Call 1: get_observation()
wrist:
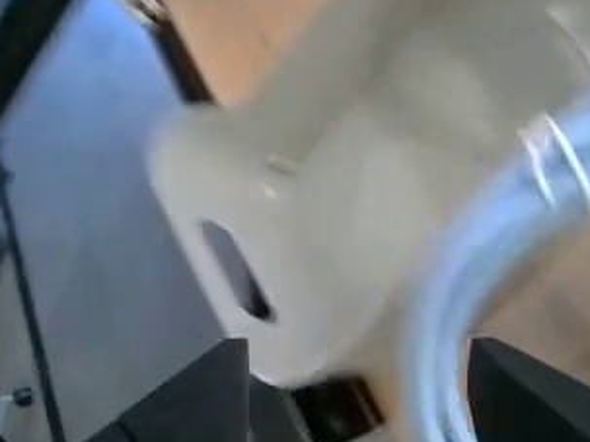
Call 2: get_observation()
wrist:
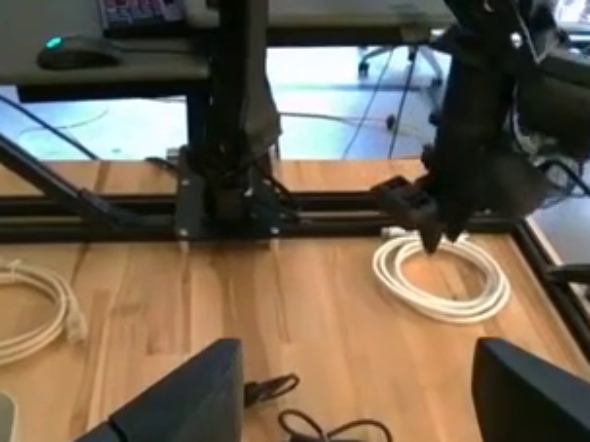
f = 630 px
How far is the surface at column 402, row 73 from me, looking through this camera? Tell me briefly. Maybe 347.2 cm.
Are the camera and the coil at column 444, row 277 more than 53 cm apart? Yes
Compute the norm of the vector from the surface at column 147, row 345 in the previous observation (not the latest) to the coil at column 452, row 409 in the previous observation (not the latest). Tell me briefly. 166.3 cm
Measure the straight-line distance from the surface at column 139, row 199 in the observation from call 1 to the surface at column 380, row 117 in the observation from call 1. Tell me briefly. roughly 169.4 cm
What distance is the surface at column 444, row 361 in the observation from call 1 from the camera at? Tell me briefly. Around 17.2 cm.
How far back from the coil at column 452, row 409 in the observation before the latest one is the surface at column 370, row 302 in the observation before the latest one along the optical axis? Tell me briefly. 10.6 cm, approximately.
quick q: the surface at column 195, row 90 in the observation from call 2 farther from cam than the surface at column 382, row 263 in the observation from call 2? Yes
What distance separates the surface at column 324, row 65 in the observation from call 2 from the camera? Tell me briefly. Around 347.5 cm.
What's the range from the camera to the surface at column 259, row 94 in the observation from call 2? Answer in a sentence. It's about 68.0 cm away.
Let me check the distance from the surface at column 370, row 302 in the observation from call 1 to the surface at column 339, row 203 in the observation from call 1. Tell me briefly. Approximately 5.1 cm.
